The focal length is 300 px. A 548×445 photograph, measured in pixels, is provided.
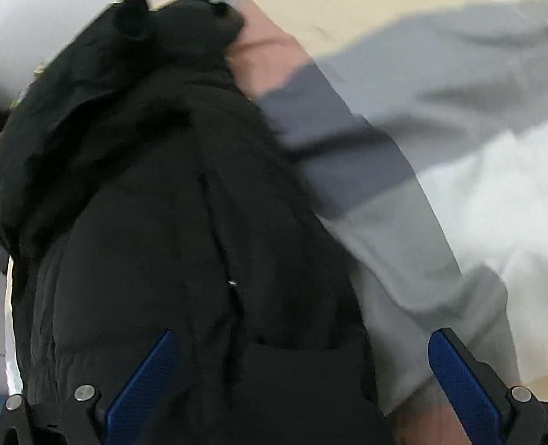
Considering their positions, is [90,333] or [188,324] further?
[90,333]

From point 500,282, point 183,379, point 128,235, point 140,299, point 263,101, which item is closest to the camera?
point 500,282

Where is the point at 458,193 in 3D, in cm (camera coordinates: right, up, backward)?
(9.6, 1.7, -13.4)

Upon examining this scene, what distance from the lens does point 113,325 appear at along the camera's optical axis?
0.563 ft

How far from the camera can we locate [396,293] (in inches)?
5.18

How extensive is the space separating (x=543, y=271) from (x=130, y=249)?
0.26 metres

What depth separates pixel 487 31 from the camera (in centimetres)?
15.1

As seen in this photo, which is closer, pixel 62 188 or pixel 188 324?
pixel 188 324

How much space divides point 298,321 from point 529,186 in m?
0.14

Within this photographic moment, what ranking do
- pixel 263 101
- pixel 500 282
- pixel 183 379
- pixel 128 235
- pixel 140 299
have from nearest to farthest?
pixel 500 282 < pixel 183 379 < pixel 140 299 < pixel 128 235 < pixel 263 101

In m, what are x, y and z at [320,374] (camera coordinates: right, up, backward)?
(0.018, -0.062, -0.109)

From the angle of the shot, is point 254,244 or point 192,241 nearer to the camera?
point 254,244

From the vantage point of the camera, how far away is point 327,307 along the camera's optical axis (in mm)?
126

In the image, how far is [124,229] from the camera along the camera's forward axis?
0.690 feet

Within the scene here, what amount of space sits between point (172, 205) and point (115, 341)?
0.330 feet

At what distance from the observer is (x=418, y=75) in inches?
6.61

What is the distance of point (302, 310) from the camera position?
4.90 inches

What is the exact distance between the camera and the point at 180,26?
0.23m

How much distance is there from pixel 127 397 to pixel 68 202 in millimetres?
286

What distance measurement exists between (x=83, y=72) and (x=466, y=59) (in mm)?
306

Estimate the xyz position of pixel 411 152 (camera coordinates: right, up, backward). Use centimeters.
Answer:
(7.7, 4.1, -15.3)

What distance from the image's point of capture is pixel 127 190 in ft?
0.75

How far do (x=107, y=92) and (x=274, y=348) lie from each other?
233 millimetres
